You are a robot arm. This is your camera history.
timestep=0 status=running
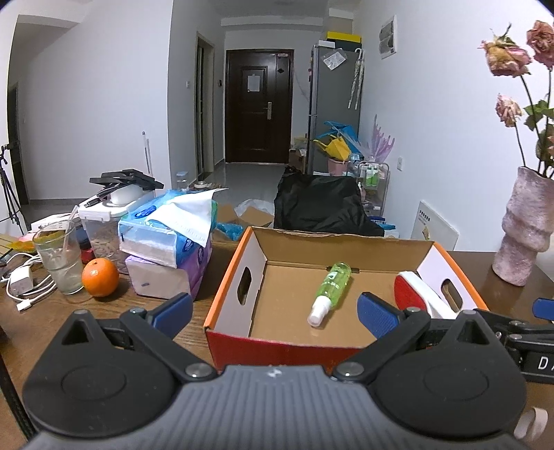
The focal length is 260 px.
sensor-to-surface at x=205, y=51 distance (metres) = 3.16
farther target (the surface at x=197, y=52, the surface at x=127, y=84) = surface at x=197, y=52
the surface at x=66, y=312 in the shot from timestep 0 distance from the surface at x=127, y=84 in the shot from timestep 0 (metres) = 2.69
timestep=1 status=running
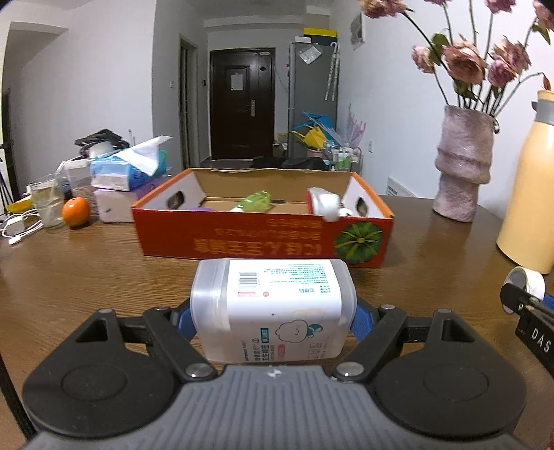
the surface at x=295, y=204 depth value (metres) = 0.52
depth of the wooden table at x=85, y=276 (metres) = 0.28
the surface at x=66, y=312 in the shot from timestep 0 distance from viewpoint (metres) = 0.29
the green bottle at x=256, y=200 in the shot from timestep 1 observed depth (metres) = 0.45
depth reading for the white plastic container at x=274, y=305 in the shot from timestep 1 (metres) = 0.12
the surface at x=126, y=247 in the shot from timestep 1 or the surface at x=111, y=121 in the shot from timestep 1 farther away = surface at x=111, y=121 in the shot from timestep 1
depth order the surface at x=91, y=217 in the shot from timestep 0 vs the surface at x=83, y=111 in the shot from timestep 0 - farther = surface at x=83, y=111 in the shot from timestep 0
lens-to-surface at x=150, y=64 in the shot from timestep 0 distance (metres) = 1.97
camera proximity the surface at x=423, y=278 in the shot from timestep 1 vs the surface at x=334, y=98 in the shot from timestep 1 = surface at x=423, y=278 in the shot from timestep 1
